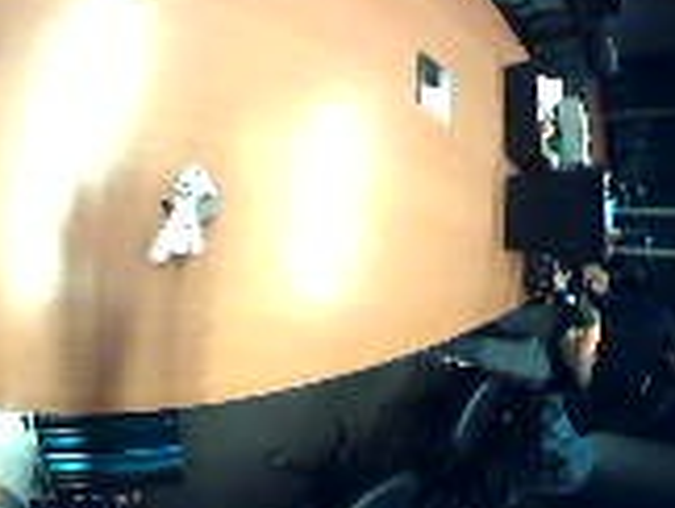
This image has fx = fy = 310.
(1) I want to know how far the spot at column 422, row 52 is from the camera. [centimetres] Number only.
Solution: 69.7
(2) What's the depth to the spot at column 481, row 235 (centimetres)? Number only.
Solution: 96.3
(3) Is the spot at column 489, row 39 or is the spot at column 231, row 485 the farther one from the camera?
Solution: spot at column 231, row 485
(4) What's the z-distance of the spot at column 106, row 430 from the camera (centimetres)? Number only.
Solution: 37.2
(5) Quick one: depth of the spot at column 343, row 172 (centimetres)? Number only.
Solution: 57.0
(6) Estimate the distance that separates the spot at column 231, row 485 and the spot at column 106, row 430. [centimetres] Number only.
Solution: 127.3
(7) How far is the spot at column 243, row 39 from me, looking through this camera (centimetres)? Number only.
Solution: 41.3
